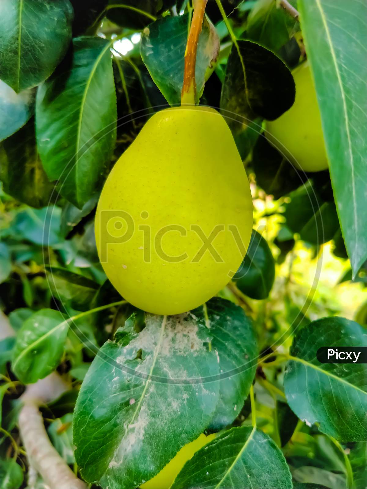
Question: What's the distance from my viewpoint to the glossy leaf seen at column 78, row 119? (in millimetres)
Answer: Roughly 242 mm

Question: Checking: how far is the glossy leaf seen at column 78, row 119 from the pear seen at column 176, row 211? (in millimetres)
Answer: Roughly 79 mm

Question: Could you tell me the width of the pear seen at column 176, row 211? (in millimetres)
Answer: Roughly 64 mm

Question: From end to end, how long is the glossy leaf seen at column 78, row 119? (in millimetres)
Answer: Roughly 81 mm

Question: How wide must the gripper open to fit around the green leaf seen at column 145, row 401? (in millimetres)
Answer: Roughly 61 mm

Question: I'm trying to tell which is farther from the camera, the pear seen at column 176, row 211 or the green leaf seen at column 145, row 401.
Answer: The green leaf

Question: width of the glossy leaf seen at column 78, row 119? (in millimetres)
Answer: Roughly 38 mm

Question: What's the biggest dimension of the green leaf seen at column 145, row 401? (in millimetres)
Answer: Roughly 92 mm

